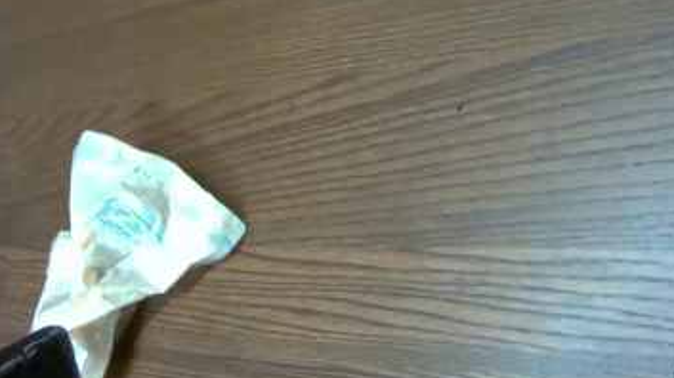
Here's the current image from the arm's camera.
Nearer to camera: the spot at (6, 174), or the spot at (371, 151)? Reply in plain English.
The spot at (371, 151) is nearer the lens.
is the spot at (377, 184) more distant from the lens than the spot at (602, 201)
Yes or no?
Yes.
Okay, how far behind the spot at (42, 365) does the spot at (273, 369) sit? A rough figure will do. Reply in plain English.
0.32 m, approximately.
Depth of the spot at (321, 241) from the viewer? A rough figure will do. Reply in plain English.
Depth: 0.41 m.
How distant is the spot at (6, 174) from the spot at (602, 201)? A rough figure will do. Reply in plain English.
It's about 0.53 m.
